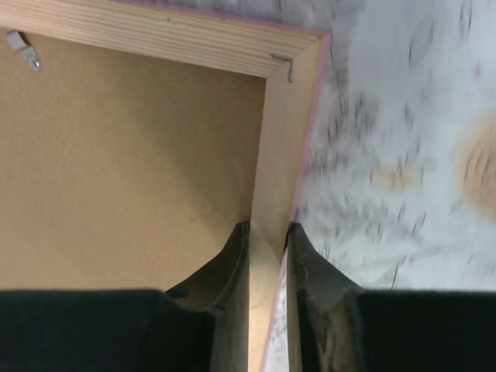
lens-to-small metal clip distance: 142 mm.
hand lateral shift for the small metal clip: Left by 106 mm.
